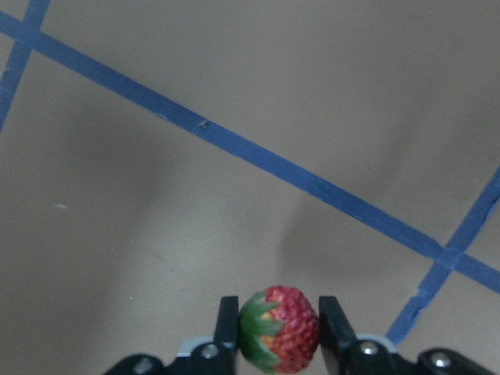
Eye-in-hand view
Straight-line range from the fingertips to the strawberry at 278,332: 0.03 m.
